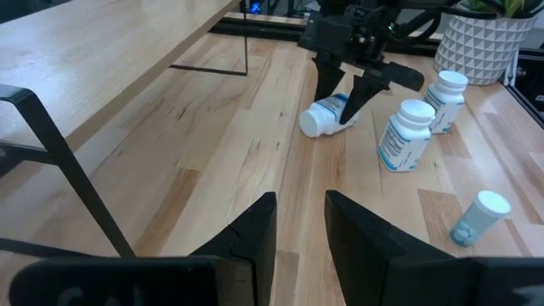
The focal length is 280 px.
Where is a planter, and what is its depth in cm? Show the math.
Position in the image: (480, 42)
Endpoints: (484, 84), (485, 21)
Size in pixels = √((485 − 484)² + (84 − 21)²) = 63 px
True size ≈ 12.3 cm
Depth = focal length × true size ÷ size in pixels = 280 × 12.3 ÷ 63 = 54.7 cm
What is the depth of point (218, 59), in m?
0.599
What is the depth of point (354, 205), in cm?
9.1
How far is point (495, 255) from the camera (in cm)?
27.5
